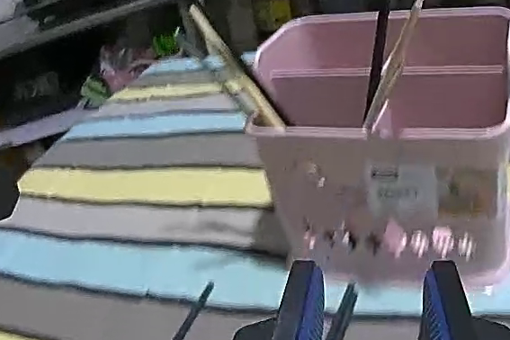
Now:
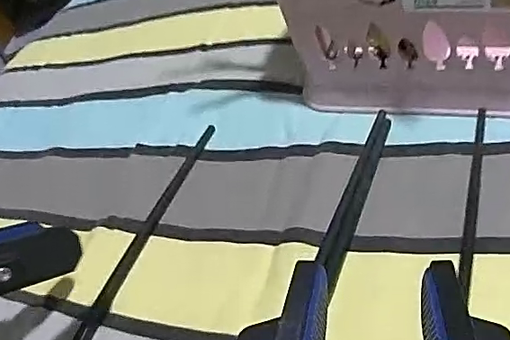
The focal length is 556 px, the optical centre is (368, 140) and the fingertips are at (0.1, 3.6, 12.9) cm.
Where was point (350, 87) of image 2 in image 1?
[326, 262]
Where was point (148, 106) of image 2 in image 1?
[154, 256]
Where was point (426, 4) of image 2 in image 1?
[389, 209]
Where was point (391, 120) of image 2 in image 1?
[358, 292]
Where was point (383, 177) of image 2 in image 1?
[351, 337]
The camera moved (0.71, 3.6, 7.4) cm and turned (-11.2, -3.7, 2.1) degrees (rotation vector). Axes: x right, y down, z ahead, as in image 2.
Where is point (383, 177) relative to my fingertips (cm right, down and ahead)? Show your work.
Match in image 1: (351, 337)
Lens distortion: too large to triangulate
Depth ≈ 24.3 cm
Right of the camera = (x − centre x) × depth ÷ focal length = (383 − 368) × 24.3 ÷ 556 = 0.7 cm
Down from the camera = (y − centre y) × depth ÷ focal length = (177 − 140) × 24.3 ÷ 556 = 1.6 cm
Offset = (right, down, depth) − fingertips = (0.7, 1.6, 24.3) − (0.1, 3.6, 12.9) = (0.6, -2.0, 11.4) cm
Is that point where the fingertips would close? no
